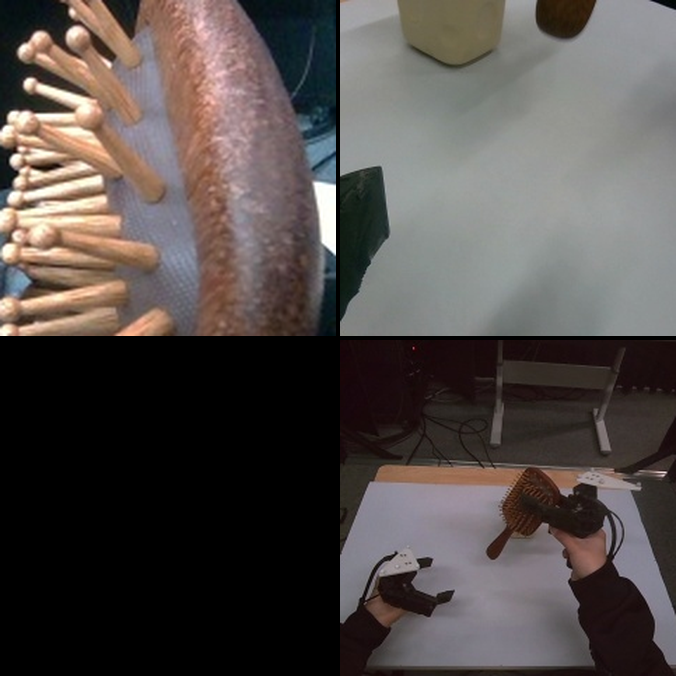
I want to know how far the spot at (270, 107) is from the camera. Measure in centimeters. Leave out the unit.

6.6

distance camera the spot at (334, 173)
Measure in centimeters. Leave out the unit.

155.7

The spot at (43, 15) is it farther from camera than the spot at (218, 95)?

yep

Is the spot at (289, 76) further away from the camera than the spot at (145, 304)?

yep

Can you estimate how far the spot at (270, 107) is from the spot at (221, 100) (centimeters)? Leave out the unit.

0.6

